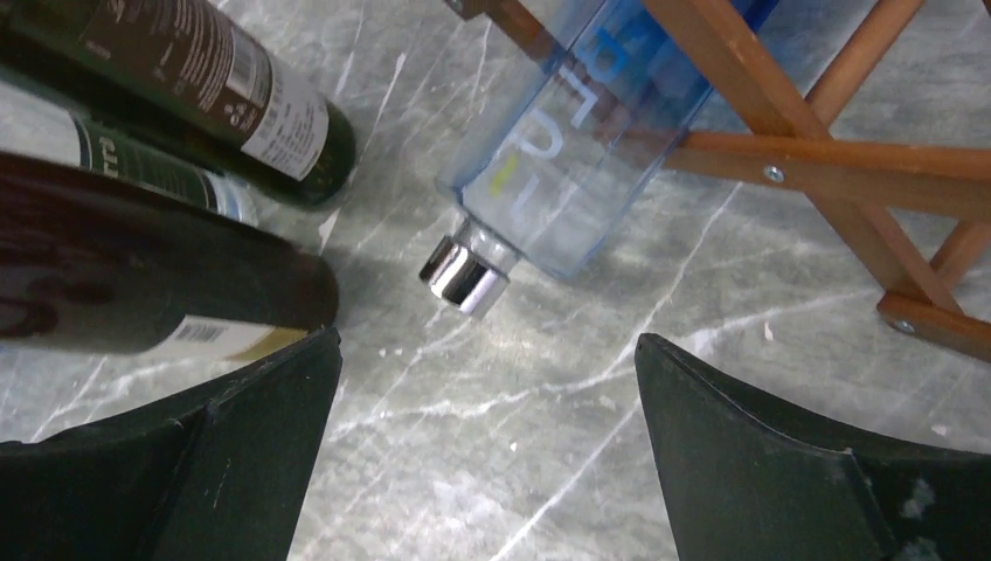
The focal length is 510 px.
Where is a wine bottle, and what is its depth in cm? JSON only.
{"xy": [139, 275], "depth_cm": 19.5}
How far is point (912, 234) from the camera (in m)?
0.23
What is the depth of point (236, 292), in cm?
23.4
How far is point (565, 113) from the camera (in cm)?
18.6
